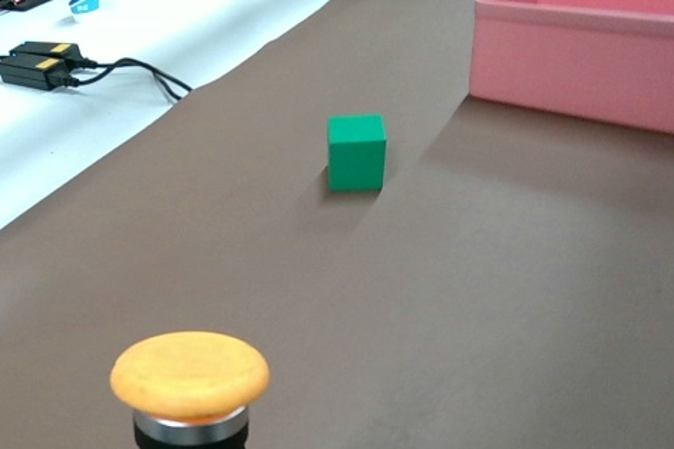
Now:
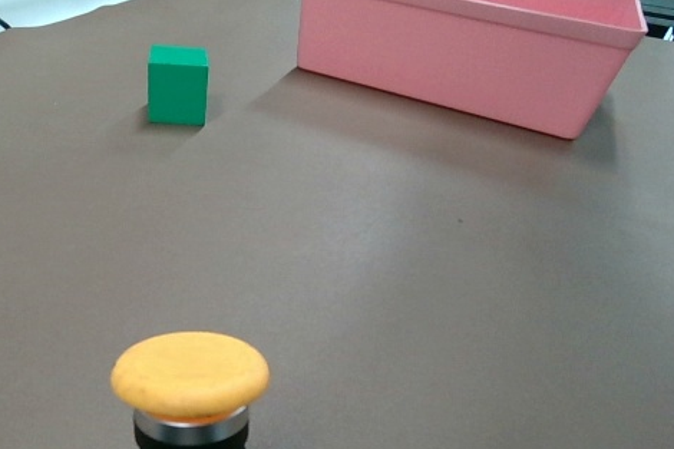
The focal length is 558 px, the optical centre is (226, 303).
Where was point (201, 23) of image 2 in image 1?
[364, 48]
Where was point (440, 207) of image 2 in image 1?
[636, 273]
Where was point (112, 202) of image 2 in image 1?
[309, 291]
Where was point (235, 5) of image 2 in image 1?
[397, 14]
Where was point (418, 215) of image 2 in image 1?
[609, 286]
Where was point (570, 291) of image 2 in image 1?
out of view
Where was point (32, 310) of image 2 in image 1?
[260, 412]
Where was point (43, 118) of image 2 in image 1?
[236, 196]
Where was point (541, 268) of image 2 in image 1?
out of view
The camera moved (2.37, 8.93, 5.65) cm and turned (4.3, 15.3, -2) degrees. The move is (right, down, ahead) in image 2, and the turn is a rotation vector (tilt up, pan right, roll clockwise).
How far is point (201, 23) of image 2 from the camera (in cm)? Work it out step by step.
Same point in image 1: (364, 48)
Lens distortion: small
Without the rotation = (364, 48) rotated by (-4.3, -15.3, 2) degrees = (218, 106)
Parallax in y = 106 - 23 = 83 px
Pixels from centre = 106 - 303 = -197 px
Depth = (focal length * move down - pixels from centre * move ahead) / parallax = (558 * 8.93 - (-197) * 5.65) / 83 = (4982.94 - (-1113.05)) / 83 = 6095.99 / 83 = 73.4 cm
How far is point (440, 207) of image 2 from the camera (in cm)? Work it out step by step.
Same point in image 1: (636, 273)
Lens distortion: small
Without the rotation = (636, 273) rotated by (-4.3, -15.3, 2) degrees = (440, 326)
Parallax in y = 326 - 207 = 119 px
Pixels from centre = 326 - 303 = 23 px
Depth = (focal length * move down - pixels from centre * move ahead) / parallax = (558 * 8.93 - 23 * 5.65) / 119 = (4982.94 - 129.95) / 119 = 4852.99 / 119 = 40.8 cm
